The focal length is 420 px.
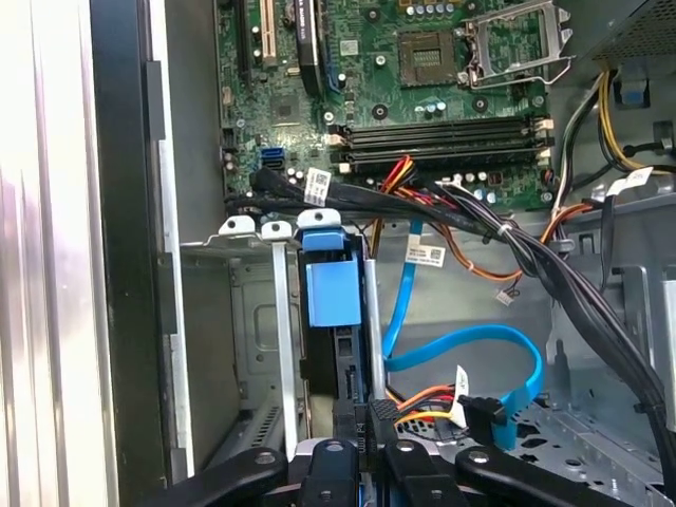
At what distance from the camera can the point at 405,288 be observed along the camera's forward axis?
0.272m

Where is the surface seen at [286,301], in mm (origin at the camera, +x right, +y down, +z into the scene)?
(-20, 18, 176)

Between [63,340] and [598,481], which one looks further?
[63,340]

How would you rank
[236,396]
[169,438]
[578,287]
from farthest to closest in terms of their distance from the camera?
[236,396] > [578,287] > [169,438]

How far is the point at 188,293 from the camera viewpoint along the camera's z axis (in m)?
0.234

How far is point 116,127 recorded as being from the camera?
0.517 feet

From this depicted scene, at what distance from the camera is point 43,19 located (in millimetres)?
340

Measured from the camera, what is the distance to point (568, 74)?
299mm

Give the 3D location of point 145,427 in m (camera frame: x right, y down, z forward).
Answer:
(-0.071, 0.063, 0.155)

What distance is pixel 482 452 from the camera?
110 millimetres

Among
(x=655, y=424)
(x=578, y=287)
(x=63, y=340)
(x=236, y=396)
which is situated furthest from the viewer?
(x=63, y=340)

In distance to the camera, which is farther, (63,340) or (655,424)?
(63,340)

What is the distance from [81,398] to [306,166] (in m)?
0.260

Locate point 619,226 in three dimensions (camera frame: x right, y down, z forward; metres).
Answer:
(0.161, -0.018, 0.235)

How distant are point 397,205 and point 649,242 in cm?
13.2

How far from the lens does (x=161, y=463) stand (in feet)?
0.508

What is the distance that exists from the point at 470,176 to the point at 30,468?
414 millimetres

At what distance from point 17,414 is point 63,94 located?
263mm

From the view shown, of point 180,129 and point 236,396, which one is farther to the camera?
point 236,396

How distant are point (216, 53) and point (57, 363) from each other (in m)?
0.277

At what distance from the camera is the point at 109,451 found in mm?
334

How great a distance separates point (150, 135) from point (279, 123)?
0.165 m

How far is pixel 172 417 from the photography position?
0.161 m
